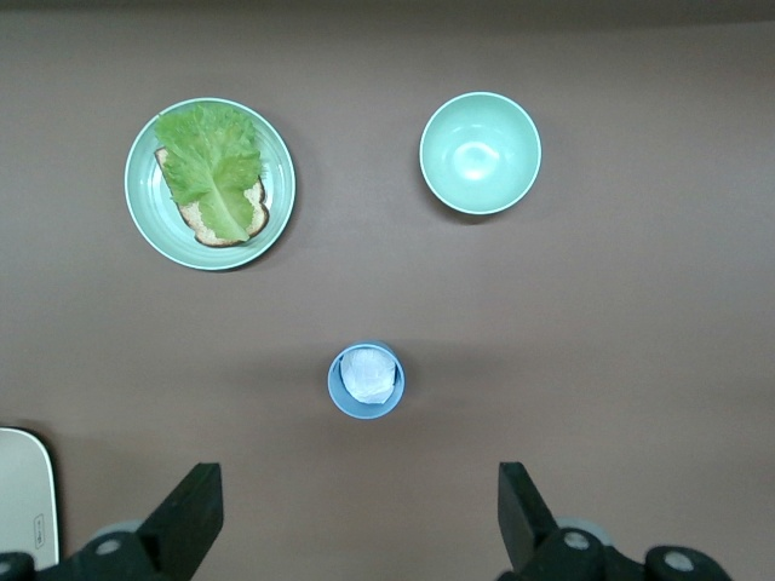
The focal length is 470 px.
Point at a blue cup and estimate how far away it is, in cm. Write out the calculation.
Position in the image: (359, 410)
Opposite edges: (348, 346), (382, 414)
Span in pixels = √((382 - 348)² + (414 - 346)²) = 76 px
Actual span ≈ 9.0 cm
Distance = focal length × actual span / span in pixels = 470 × 9.0 / 76 = 55.7 cm
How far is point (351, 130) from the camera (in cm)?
56.9
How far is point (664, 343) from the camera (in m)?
0.589
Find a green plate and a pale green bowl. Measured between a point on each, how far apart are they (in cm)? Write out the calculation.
Green plate: at (154, 212), depth ≈ 56.3 cm
Pale green bowl: at (480, 144), depth ≈ 56.0 cm
Difference across the image ≈ 40.0 cm
Depth difference = 56.3 - 56.0 = 0.3 cm
Total distance = √(difference across the image² + depth difference²) = √(40.0² + 0.3²) = 40.0 cm
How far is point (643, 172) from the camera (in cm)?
57.4
